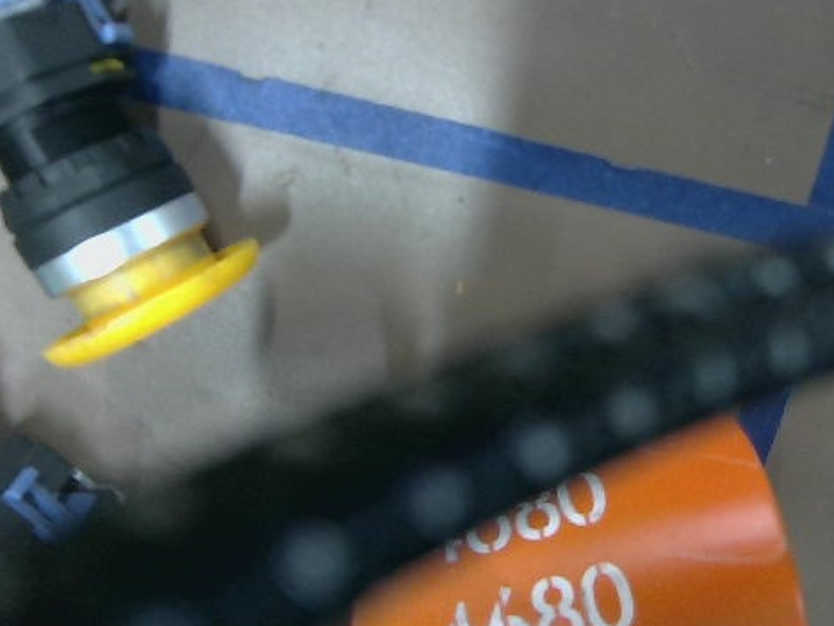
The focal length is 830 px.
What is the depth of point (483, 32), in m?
0.158
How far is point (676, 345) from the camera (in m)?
0.171
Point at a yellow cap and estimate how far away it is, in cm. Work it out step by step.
Pixel: (166, 282)
Edges: (130, 260), (165, 326)
Size in the image = √((165 − 130)² + (326 − 260)²) = 75 px
Actual size ≈ 1.3 cm
Distance from the camera = focal length × actual size / size in the image = 830 × 1.3 / 75 = 14.4 cm
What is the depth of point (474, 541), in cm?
15.0
